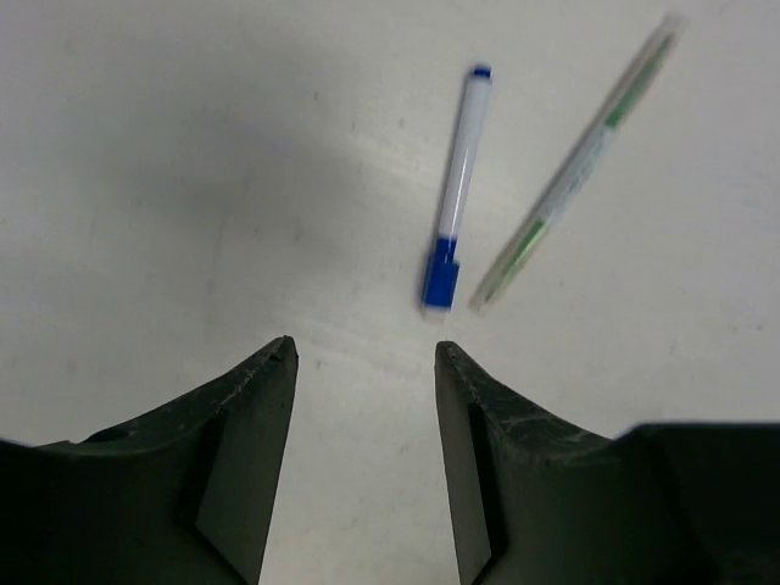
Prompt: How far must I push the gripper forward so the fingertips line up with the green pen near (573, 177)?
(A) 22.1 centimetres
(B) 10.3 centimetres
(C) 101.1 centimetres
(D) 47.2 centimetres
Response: (B) 10.3 centimetres

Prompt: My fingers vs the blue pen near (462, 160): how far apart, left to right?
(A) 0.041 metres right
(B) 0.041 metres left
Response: (A) 0.041 metres right

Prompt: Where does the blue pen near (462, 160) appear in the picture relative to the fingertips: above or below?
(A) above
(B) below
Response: (A) above

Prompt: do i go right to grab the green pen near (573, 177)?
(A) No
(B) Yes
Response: (B) Yes

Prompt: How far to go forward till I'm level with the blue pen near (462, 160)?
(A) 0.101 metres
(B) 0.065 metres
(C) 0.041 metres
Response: (A) 0.101 metres

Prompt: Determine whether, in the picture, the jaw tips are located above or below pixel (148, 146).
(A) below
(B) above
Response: (A) below

